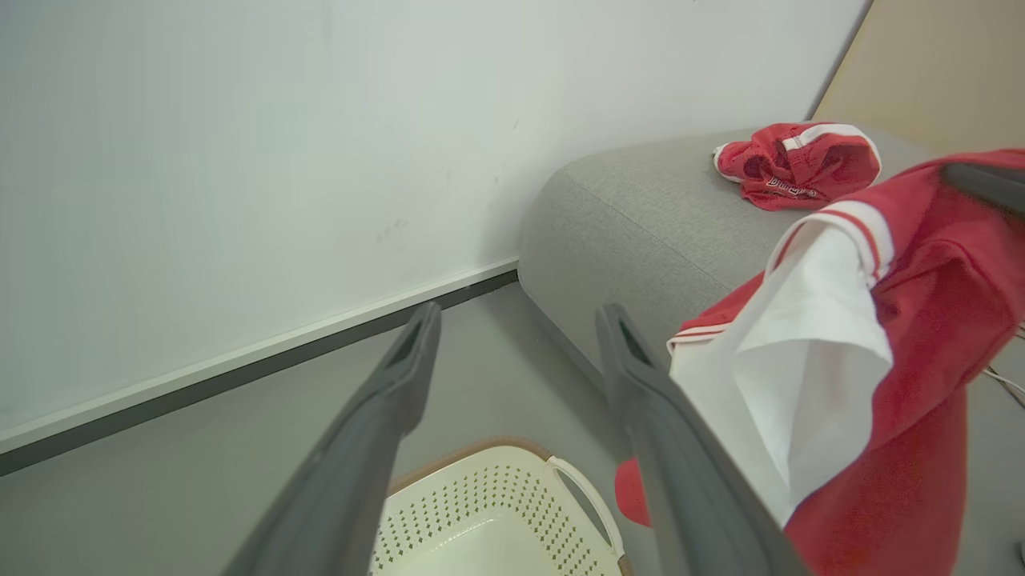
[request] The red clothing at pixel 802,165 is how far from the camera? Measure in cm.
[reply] 45.8 centimetres
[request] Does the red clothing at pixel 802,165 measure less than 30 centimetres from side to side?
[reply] Yes
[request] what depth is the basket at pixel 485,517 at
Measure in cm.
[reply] 50.6 centimetres
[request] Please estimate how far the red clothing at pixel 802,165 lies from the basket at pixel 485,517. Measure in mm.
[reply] 593 millimetres
